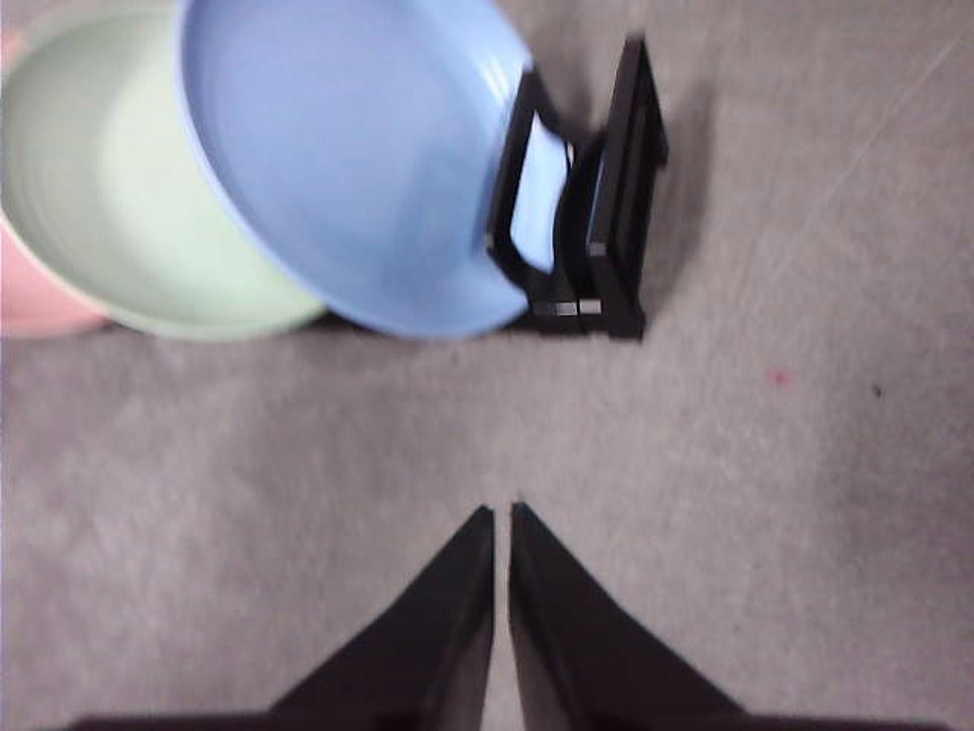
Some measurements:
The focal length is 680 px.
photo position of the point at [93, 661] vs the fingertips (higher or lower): lower
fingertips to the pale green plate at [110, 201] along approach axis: 26 centimeters
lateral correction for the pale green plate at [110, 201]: left
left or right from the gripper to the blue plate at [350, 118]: left
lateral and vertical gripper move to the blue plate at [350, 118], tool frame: 7 centimeters to the left / 6 centimeters up
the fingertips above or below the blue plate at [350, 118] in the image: below
